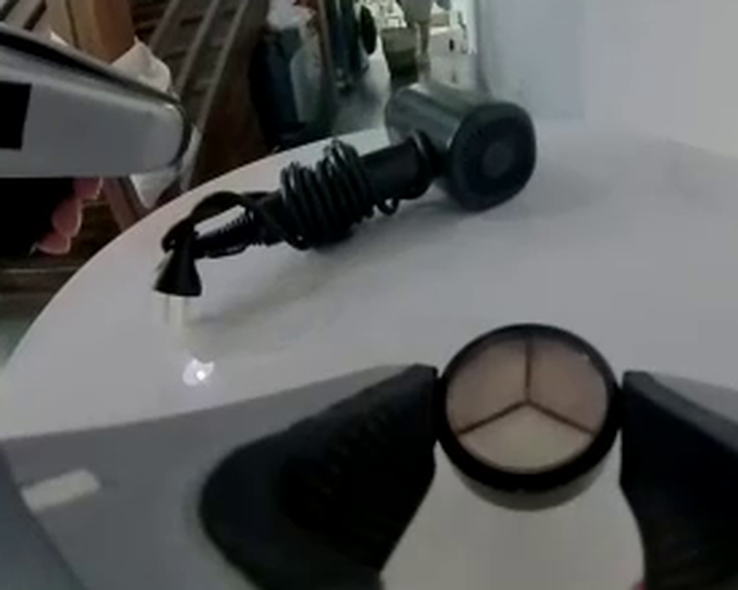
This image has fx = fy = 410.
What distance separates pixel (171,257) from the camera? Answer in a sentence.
It's about 9.2 inches away.
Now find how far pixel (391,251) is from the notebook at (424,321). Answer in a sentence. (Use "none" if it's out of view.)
none
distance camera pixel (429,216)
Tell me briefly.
Looks like 10.4 inches.
